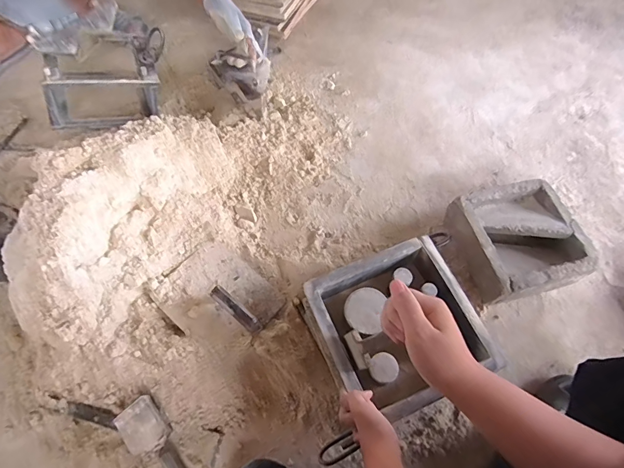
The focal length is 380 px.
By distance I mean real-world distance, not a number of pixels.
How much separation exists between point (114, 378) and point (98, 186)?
33.0 cm

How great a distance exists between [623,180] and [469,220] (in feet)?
1.41

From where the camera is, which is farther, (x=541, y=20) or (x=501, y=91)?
(x=541, y=20)

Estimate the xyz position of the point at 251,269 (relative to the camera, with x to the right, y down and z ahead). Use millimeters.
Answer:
(-119, 69, 749)

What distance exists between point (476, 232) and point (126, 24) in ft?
3.56

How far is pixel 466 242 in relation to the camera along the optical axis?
729 mm

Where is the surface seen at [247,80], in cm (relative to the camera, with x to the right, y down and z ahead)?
(-14.8, -35.4, 87.6)

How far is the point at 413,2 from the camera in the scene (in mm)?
1108

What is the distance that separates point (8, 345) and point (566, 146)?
49.21 inches

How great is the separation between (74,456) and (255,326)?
1.214 feet

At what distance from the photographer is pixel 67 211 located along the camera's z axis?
0.60m

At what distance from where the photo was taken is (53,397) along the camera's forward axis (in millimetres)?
645

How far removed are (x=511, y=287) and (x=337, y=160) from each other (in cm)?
45.2

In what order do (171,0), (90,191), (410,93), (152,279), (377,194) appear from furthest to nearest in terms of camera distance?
(171,0) → (410,93) → (377,194) → (152,279) → (90,191)

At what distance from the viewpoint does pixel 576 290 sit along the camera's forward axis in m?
0.75

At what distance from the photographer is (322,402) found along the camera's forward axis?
654mm

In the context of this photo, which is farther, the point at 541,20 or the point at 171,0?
the point at 171,0

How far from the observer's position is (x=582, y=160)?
0.87 meters

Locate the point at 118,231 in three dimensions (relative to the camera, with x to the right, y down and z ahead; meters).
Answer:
(-0.355, -0.004, 0.695)

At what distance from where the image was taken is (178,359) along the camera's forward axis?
63.6cm

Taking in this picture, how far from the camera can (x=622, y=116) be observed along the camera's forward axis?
92.7 centimetres

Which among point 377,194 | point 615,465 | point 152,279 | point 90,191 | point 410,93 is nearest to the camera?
point 615,465

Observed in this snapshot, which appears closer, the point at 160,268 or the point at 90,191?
the point at 90,191
